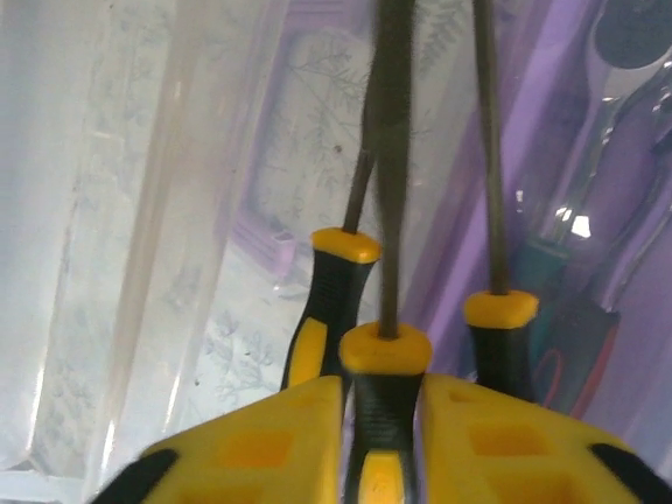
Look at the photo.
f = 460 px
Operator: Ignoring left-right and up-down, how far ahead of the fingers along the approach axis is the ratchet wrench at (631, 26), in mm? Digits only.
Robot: 82
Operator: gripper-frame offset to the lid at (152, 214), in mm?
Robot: 134 left; 38 down; 180 forward
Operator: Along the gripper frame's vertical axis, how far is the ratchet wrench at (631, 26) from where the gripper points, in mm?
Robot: 68 up
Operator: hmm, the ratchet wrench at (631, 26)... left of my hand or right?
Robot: right
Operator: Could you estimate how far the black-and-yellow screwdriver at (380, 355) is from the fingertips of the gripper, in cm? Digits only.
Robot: 1.6
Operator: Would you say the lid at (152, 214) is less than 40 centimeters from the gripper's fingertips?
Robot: yes
